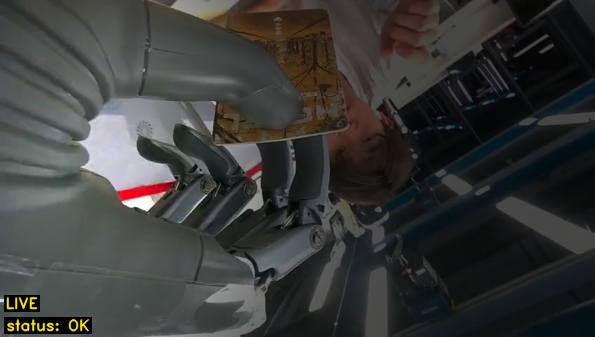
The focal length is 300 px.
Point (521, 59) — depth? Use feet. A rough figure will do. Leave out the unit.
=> 17
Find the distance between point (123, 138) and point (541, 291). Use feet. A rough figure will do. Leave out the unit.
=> 11
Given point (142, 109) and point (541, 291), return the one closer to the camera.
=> point (142, 109)
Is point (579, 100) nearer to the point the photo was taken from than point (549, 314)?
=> No
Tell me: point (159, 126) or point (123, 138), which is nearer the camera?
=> point (159, 126)
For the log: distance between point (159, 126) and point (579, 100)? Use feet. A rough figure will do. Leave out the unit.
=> 16
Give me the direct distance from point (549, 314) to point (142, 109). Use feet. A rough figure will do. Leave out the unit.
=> 9
